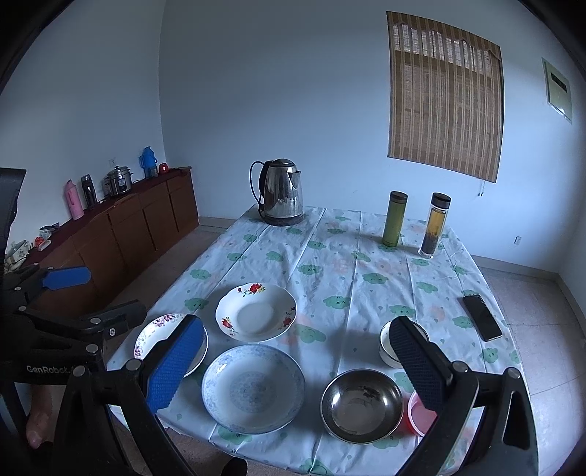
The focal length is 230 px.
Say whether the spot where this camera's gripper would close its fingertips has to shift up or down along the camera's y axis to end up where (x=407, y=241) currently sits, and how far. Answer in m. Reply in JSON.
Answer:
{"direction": "up", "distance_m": 0.077}

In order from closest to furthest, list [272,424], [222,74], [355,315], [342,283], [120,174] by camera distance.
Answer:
[272,424]
[355,315]
[342,283]
[120,174]
[222,74]

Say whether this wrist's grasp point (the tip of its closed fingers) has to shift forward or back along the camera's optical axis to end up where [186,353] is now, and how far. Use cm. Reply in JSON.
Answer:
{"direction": "back", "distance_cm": 3.7}

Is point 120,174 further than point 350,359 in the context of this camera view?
Yes

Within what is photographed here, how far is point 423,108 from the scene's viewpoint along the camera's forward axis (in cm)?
142.5

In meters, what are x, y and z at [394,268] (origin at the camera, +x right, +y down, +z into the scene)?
(0.299, 0.050, 0.631)

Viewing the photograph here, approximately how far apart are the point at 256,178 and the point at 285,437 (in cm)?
226.9

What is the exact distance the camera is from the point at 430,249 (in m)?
0.664

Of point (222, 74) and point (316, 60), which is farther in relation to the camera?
point (222, 74)

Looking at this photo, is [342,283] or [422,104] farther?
[422,104]

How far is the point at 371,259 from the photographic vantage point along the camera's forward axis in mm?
675

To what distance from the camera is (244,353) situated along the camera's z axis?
38.3cm

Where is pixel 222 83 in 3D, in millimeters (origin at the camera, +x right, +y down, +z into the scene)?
(-751, -1733, 1743)

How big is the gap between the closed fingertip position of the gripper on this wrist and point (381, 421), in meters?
0.280

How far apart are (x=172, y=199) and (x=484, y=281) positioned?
2.658m

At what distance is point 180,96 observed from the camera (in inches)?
74.34

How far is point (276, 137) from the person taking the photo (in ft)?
6.383

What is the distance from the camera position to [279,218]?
33.99 inches

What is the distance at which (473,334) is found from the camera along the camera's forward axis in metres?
0.397

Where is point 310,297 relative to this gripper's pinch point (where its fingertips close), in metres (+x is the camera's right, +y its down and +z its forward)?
(0.037, 0.073, 0.413)

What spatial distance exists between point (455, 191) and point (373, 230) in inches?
61.20

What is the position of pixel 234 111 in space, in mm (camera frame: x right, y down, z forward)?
(-616, -1422, 1893)

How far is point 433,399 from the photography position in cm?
6.2

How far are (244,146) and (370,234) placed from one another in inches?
71.17

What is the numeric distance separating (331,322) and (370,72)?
200.3 centimetres

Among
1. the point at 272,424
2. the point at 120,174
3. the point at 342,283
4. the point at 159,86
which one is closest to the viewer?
the point at 272,424

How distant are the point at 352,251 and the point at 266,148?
1.729m
